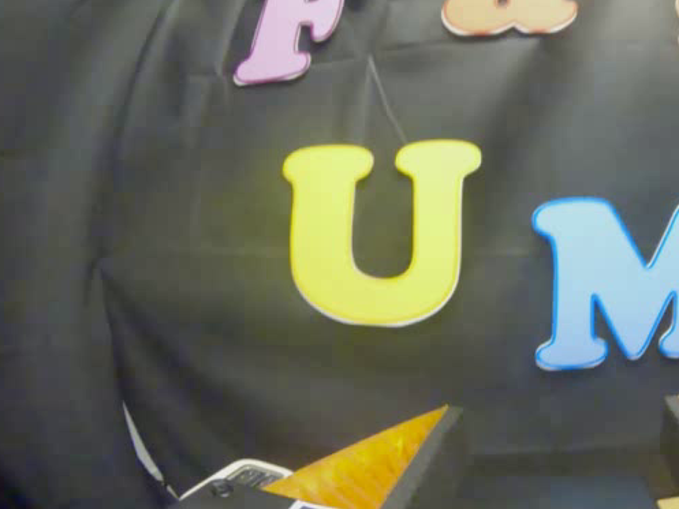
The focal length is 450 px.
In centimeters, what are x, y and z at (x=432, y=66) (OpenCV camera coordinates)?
(10.8, -29.3, 54.6)

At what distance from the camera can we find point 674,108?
40.8 cm

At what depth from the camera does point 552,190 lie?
492mm

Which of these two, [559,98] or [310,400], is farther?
[310,400]

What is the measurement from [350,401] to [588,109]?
584 millimetres

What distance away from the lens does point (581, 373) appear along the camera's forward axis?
0.496 meters

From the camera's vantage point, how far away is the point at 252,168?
0.670 m

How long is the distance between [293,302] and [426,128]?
13.39 inches

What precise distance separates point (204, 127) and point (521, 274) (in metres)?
0.578

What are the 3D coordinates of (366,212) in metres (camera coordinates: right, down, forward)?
(0.037, -0.065, 0.607)

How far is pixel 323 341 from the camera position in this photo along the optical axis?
2.116ft

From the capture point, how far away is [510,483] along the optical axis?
0.491 m

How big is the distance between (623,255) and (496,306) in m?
0.181

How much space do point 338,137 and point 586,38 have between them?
0.380 m

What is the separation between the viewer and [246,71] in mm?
678

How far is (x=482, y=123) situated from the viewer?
1.717 feet

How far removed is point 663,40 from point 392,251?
0.510 metres

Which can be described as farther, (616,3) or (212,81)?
(212,81)

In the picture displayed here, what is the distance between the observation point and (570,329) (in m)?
0.495

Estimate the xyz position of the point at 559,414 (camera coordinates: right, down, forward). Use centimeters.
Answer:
(27.6, 26.1, 51.5)

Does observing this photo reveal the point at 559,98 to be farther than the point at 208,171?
No
